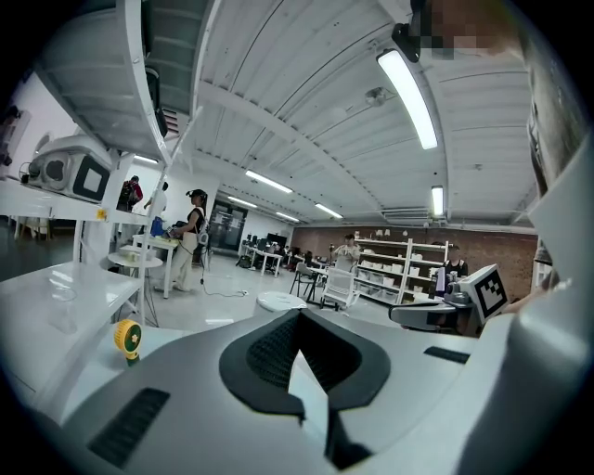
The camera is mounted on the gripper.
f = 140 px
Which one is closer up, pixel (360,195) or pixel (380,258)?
pixel (360,195)
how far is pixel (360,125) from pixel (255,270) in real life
4.7m
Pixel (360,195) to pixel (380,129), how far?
1.7m
